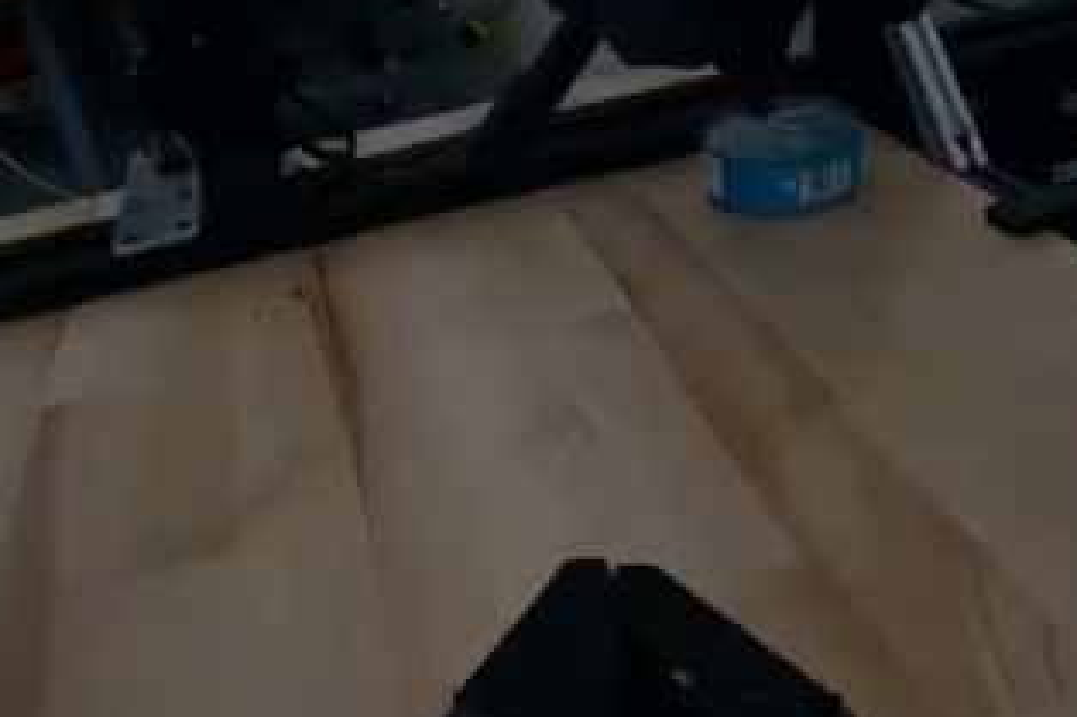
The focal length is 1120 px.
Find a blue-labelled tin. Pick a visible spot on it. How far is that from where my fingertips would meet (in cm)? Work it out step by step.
Where the fingertips would meet: at (631, 623), depth ≈ 11.0 cm
Blue-labelled tin: at (783, 159), depth ≈ 55.0 cm
Ahead = object depth - fingertip depth = 55.0 - 11.0 = 44.0 cm
Right of the fingertips ≈ 11.6 cm
Down from the fingertips ≈ -15.2 cm
Straight-line distance = √(ahead² + right² + down²) = √(44.0² + 11.6² + (-15.2)²) = 48.0 cm
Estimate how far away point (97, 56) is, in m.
2.825
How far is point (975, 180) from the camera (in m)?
0.567
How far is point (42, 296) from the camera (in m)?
0.604
